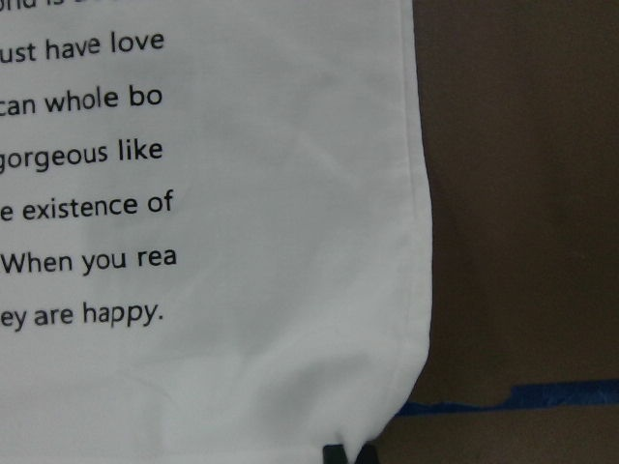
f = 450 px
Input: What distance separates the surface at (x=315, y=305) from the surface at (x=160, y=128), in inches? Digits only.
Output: 3.9
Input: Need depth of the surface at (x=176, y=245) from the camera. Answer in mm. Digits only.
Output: 186
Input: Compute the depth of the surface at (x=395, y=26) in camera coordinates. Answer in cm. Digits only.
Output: 18.2
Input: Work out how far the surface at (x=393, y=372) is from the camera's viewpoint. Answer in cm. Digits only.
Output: 17.0
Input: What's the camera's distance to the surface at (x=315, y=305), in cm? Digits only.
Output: 18.2
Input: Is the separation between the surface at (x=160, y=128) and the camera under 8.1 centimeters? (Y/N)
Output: N
